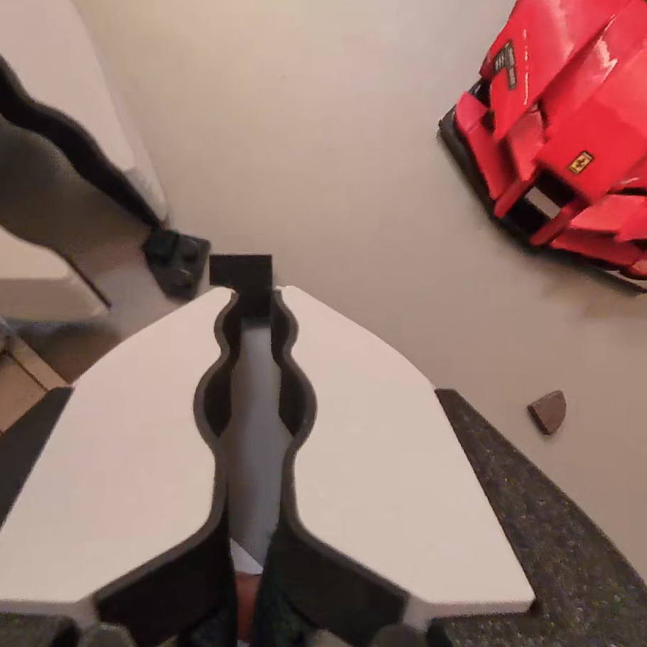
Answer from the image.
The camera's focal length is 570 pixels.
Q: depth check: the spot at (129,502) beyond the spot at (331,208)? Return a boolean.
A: False
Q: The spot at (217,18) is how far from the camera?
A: About 6.2 inches.
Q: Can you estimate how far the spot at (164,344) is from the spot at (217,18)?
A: About 4.1 inches.
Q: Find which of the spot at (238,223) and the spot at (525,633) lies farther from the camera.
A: The spot at (238,223).
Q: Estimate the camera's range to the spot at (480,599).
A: About 2.6 inches.
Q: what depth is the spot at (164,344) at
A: About 4.1 inches.
